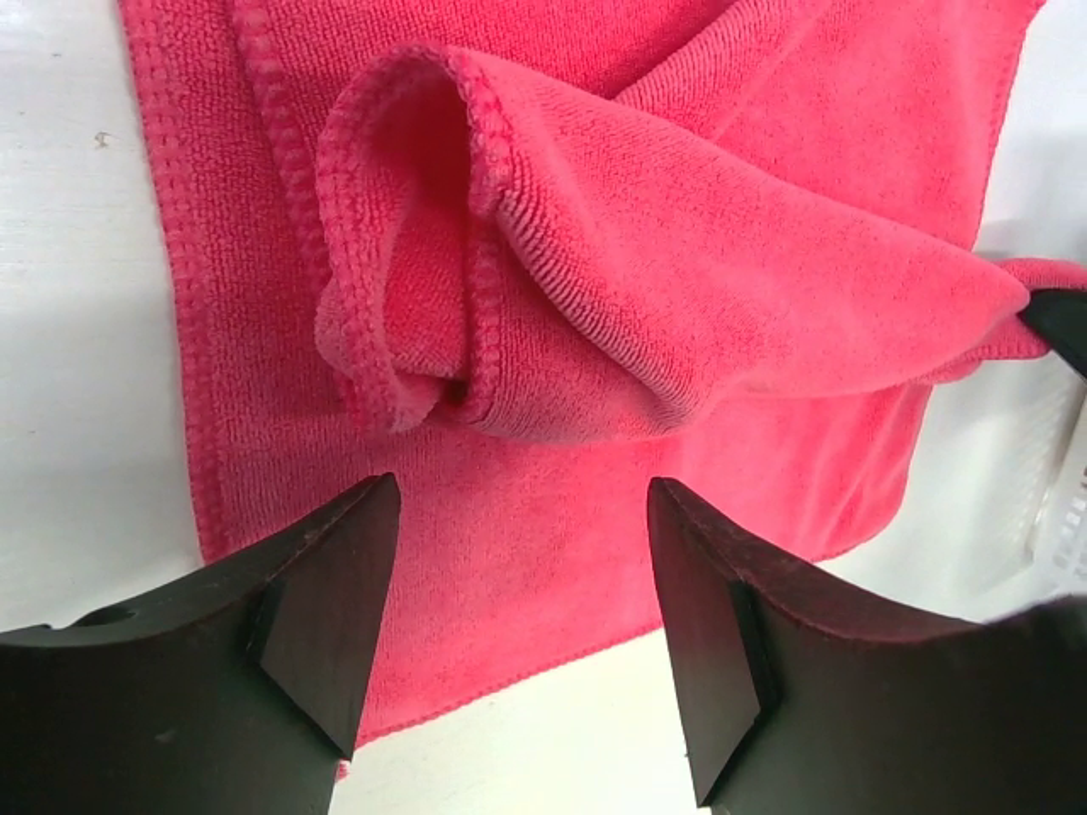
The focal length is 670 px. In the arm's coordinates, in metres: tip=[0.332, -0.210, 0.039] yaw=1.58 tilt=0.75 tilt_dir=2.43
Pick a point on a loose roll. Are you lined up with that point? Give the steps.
Loose roll: pixel (680, 223)
Spot straight below the gripper: (473, 451)
Gap right in the picture: about 0.046 m
Gap up in the picture: about 0.057 m
Picture right, in the arm's axes = (cos(yaw), sin(yaw)) = (cos(1.58), sin(1.58)) = (-0.009, 1.000)
Picture up, in the arm's axes = (-sin(yaw), cos(yaw)) = (-1.000, -0.009)
Move = gap right * picture right + gap up * picture up = 0.046 * (-0.009, 1.000) + 0.057 * (-1.000, -0.009) = (-0.057, 0.045) m
Target = tip + move = (0.332, -0.210) + (-0.057, 0.045) = (0.275, -0.165) m
Distance to move = sqrt((-0.057)^2 + 0.045^2) = 0.073 m
Lined up (within 0.02 m)? 0.073 >= 0.02, so no
